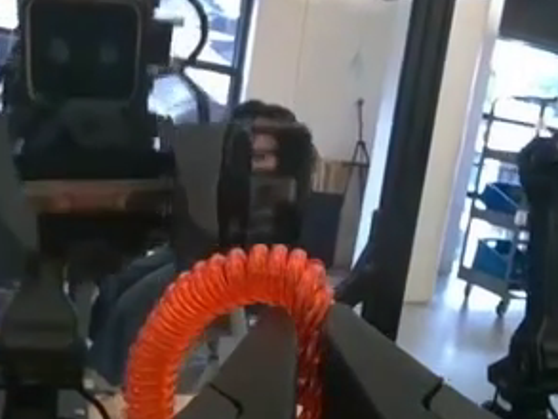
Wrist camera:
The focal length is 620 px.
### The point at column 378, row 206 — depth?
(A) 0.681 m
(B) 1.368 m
A

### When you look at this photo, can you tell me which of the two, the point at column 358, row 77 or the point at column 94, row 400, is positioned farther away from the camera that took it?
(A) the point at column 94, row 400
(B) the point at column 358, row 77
B

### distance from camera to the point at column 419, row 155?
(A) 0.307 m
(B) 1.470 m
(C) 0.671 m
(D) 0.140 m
C

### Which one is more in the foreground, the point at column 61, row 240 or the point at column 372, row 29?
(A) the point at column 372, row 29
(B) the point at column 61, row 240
B

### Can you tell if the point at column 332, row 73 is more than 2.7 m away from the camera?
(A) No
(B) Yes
B

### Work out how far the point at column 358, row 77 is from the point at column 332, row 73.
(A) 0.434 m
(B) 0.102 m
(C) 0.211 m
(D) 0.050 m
C

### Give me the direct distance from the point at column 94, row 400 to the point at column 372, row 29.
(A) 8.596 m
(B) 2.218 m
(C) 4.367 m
C

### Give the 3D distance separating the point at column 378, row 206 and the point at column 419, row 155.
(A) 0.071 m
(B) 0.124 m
A

